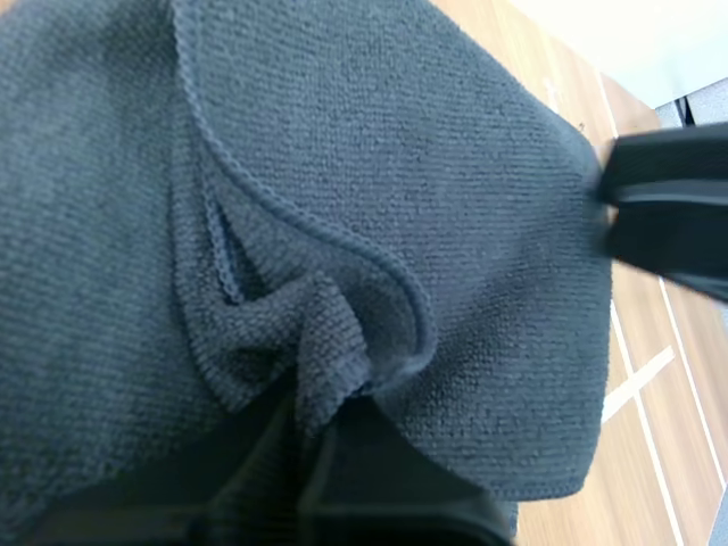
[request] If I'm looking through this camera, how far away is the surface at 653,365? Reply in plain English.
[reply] The depth of the surface at 653,365 is 36.7 centimeters.
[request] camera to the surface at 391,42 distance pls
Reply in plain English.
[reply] The distance from the camera to the surface at 391,42 is 12.8 centimeters.
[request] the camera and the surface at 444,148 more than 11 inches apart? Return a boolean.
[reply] False
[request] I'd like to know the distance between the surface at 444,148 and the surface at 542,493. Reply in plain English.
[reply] The direct distance between the surface at 444,148 and the surface at 542,493 works out to 10.8 centimeters.
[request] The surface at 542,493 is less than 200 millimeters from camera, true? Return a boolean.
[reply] True
